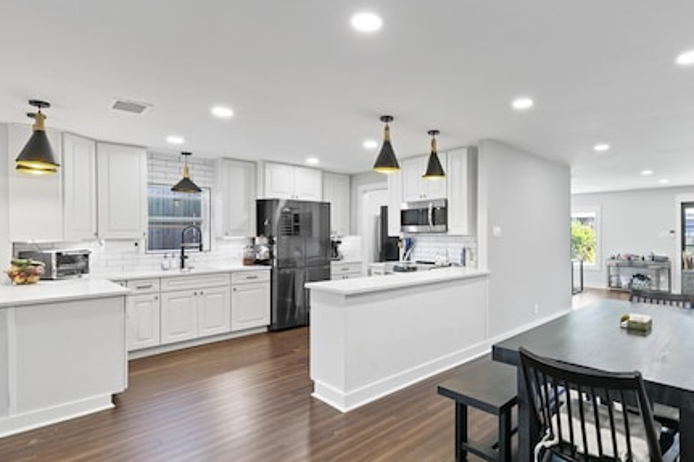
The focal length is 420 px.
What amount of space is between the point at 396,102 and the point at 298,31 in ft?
4.08

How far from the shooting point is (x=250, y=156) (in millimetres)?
5792

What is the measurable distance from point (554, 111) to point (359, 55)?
1918mm

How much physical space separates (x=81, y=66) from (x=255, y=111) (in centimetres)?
122

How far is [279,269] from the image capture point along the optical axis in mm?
5832

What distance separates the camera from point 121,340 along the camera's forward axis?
11.7ft

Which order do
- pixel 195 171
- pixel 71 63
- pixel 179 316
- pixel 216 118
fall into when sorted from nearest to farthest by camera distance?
1. pixel 71 63
2. pixel 216 118
3. pixel 179 316
4. pixel 195 171

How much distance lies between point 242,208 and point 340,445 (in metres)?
3.97

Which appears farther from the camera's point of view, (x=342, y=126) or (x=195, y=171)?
(x=195, y=171)

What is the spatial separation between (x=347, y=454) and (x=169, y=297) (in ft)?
10.4

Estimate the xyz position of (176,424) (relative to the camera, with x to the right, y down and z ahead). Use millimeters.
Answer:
(-1177, 1370, 3142)

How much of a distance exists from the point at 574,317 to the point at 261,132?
3383 mm

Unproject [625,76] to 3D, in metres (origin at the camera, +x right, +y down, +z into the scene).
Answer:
(1.84, -1.02, 2.52)

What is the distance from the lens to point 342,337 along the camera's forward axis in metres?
3.22

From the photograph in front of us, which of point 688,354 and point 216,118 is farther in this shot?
point 216,118

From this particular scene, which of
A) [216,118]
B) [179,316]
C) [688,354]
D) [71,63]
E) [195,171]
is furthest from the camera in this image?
[195,171]

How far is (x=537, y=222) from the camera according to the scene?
5.34 metres

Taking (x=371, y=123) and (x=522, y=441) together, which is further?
(x=371, y=123)

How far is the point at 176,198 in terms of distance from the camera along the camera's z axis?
5.88 metres

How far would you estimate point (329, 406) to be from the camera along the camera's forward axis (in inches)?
129

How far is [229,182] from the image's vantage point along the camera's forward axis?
5.90m

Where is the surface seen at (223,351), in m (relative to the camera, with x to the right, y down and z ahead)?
(-1.36, 1.37, 4.96)

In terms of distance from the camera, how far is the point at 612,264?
27.7ft
